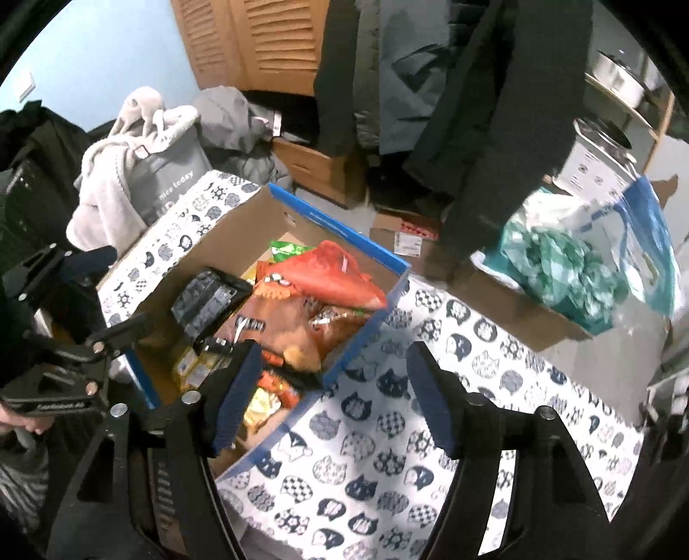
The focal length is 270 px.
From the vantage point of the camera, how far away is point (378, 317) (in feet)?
0.937

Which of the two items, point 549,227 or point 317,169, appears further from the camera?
point 317,169

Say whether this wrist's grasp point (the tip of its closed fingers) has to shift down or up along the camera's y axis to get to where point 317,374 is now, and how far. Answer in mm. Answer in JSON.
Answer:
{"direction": "down", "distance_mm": 44}

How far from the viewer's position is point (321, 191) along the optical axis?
926 millimetres

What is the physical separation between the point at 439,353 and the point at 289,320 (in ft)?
0.693

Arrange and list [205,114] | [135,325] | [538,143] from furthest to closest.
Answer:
[205,114] → [538,143] → [135,325]

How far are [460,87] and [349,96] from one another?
0.757ft

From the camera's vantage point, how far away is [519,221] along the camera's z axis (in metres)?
0.431

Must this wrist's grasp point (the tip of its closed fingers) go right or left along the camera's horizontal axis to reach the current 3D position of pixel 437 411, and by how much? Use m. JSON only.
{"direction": "right", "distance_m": 0.033}

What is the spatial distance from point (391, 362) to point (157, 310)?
31.8cm

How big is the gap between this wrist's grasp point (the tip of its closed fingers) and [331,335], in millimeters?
151

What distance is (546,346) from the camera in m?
0.517

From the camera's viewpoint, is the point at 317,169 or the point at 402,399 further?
the point at 317,169

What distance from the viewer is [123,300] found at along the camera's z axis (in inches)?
16.07

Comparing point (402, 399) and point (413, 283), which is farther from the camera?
point (413, 283)

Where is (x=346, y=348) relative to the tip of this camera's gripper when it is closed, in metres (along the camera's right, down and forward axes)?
(0.010, 0.026, 0.106)

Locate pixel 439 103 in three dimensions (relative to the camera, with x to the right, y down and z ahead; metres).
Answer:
(0.205, -0.341, 0.406)

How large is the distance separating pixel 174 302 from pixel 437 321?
0.358 meters

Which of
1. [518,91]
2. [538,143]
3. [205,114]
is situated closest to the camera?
[518,91]

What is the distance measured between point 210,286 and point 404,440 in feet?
1.006

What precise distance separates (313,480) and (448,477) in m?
0.174

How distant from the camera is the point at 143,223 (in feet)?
1.529

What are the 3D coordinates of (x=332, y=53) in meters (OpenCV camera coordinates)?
(-0.002, -0.470, 0.407)

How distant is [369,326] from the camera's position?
27.3cm

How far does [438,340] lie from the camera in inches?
12.73

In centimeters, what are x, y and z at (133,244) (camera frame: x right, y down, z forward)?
(-44.6, -7.8, 46.6)

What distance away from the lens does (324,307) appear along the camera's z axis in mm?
287
